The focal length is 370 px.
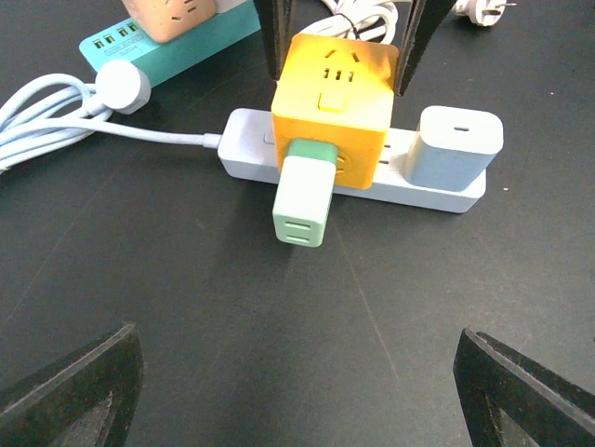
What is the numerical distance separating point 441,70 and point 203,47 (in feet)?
0.670

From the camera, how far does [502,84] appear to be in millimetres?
298

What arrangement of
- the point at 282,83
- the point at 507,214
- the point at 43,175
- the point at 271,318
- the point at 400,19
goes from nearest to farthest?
the point at 282,83 → the point at 271,318 → the point at 507,214 → the point at 43,175 → the point at 400,19

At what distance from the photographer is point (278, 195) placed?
0.587 feet

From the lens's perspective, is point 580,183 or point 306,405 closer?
point 306,405

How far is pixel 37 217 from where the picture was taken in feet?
0.842

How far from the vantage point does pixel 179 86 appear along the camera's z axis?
30.9 cm

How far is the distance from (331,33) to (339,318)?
0.210 metres

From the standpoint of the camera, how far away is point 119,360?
84 millimetres

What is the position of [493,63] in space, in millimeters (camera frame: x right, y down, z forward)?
(167, -139, 309)

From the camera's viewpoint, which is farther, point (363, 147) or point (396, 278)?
point (396, 278)

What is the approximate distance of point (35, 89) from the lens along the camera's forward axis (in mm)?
257

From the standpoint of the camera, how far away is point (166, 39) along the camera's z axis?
28.2 cm

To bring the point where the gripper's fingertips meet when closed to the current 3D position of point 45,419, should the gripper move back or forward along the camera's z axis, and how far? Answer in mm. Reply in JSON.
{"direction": "back", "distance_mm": 34}

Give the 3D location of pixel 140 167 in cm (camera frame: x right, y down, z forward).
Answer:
(-11.8, -4.4, 27.3)

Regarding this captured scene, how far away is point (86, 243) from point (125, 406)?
0.191m

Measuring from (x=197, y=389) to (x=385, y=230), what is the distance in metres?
0.150

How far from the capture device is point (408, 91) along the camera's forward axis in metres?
0.297

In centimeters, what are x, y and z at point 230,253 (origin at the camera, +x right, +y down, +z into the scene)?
(-4.5, 1.8, 23.9)

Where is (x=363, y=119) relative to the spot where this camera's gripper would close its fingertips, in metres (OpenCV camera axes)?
(0.031, -0.085, 0.081)

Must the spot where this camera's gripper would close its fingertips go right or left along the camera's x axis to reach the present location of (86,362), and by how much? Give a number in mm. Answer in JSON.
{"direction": "left", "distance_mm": 45}

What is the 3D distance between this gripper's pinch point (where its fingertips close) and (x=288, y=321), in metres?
0.125

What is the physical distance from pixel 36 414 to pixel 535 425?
3.38 inches

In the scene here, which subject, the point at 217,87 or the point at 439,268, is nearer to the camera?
the point at 439,268

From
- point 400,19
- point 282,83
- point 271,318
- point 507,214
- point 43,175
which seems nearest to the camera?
point 282,83

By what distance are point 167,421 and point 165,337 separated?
0.148 feet

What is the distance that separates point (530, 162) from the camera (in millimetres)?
263
